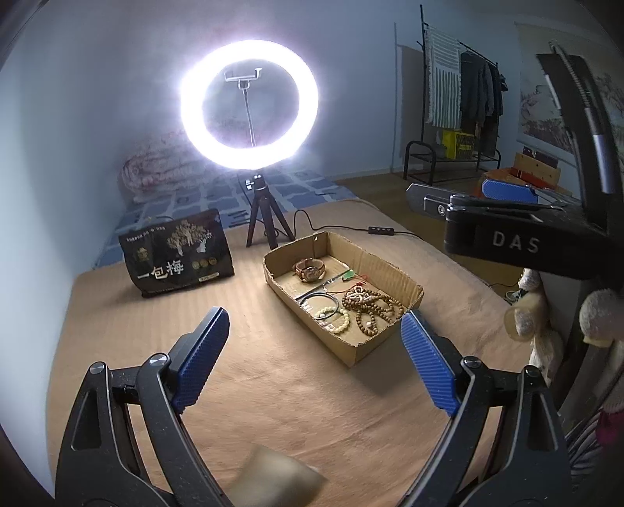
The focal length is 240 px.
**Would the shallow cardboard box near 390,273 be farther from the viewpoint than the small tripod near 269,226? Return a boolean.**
false

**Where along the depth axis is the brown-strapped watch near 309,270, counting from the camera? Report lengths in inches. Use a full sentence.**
The estimated depth of the brown-strapped watch near 309,270 from the camera is 18.1 in.

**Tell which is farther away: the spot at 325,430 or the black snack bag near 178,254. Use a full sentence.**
Of the spot at 325,430 and the black snack bag near 178,254, the camera is farther from the black snack bag near 178,254.

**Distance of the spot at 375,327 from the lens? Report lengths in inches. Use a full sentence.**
The photo places the spot at 375,327 at a depth of 14.2 in.

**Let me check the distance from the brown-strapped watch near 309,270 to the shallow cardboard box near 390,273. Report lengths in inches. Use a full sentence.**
The estimated distance from the shallow cardboard box near 390,273 to the brown-strapped watch near 309,270 is 6.0 in.

